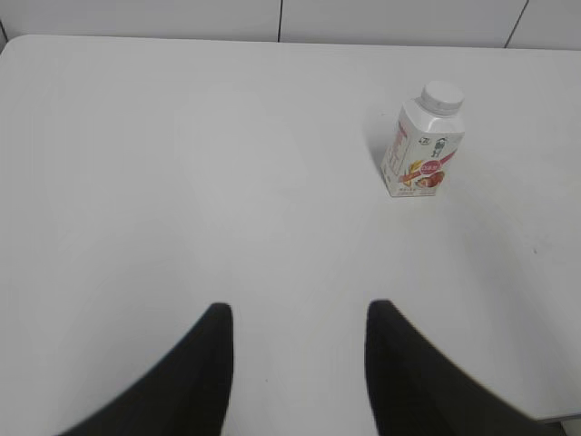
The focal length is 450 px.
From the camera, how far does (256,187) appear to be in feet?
1.60

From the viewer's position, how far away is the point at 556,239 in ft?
1.57

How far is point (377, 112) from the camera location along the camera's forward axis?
601 millimetres

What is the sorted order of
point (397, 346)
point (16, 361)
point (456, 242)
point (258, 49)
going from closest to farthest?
point (397, 346) < point (16, 361) < point (456, 242) < point (258, 49)

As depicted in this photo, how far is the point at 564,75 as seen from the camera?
27.80 inches

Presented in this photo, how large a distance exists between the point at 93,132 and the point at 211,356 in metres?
0.49

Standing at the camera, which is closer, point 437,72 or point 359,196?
point 359,196

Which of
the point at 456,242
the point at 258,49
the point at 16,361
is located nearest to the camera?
the point at 16,361

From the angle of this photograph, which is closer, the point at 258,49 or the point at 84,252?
the point at 84,252

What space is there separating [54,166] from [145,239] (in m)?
0.14

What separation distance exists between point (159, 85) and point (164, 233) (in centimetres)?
25.1

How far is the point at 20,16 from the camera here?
632 millimetres

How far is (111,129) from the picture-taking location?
1.733ft

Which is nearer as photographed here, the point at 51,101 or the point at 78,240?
the point at 78,240

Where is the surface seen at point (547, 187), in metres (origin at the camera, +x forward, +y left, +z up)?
(0.531, -0.303, 0.018)

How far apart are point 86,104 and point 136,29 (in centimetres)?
17.7

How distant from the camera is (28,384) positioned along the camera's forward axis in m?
0.33

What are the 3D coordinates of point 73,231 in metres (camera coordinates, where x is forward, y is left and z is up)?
(0.426, 0.206, -0.027)

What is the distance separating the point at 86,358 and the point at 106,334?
0.02m

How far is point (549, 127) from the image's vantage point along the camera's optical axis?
0.61 meters

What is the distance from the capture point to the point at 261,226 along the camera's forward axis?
0.45 m

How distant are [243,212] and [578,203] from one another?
1.264 ft

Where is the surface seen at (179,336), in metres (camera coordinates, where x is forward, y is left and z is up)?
(0.366, 0.091, -0.109)
